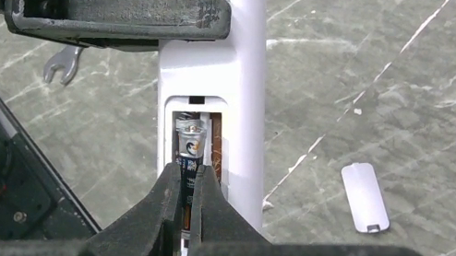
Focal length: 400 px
Q1. the loose white cover how wide
Measure in inches. No need to be exact.
A1. 1

Q2. Could you estimate how far the loose white cover is from the camera, in inches? No need to be exact.
A2. 13

